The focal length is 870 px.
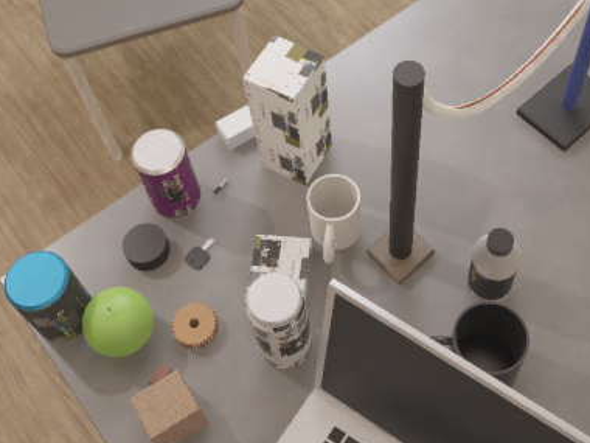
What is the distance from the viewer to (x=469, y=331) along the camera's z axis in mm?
1049

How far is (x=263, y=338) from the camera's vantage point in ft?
3.194

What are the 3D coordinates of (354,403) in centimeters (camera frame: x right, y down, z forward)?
(6.8, 20.4, 99.9)

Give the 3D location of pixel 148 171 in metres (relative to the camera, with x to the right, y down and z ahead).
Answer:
(-0.176, -0.060, 1.064)

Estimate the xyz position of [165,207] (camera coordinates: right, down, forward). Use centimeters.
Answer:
(-16.6, -1.9, 113.9)

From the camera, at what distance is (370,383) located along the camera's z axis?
0.946 m

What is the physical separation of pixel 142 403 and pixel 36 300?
0.542 ft

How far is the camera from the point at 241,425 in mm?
1037

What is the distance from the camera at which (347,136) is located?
1205 millimetres

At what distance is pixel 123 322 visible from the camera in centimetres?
103.1

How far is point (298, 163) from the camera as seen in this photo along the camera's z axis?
1129 millimetres

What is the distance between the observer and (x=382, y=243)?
111.0 cm

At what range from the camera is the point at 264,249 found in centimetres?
110.4
